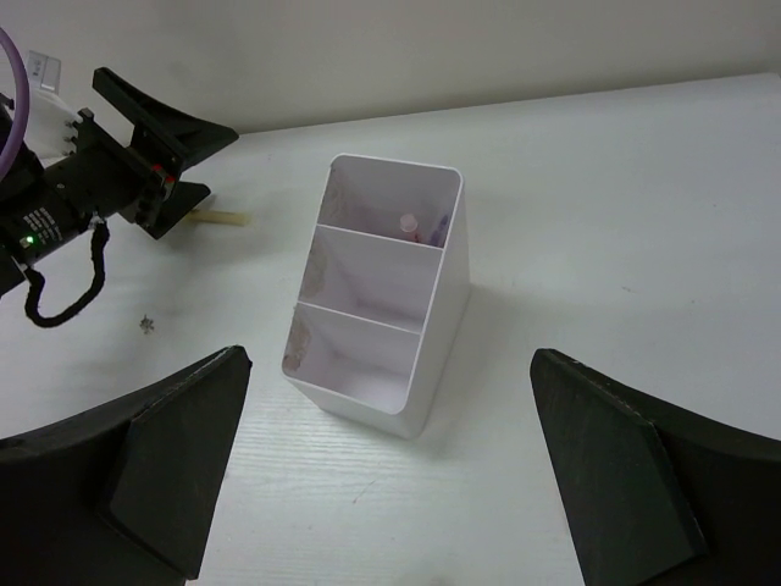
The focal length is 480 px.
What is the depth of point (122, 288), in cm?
49.5
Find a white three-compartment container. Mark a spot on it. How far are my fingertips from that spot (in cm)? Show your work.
Where the fingertips would meet: pixel (386, 358), depth: about 14.9 cm
White three-compartment container: pixel (383, 293), depth: about 38.0 cm
Ahead = object depth - fingertip depth = 38.0 - 14.9 = 23.1 cm
Right of the fingertips: about -0.2 cm
Down from the fingertips: about -1.9 cm
Distance = sqrt(ahead^2 + right^2 + down^2) = sqrt(23.1^2 + (-0.2)^2 + (-1.9)^2) = 23.2 cm
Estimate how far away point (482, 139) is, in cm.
49.8
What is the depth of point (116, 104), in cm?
39.6
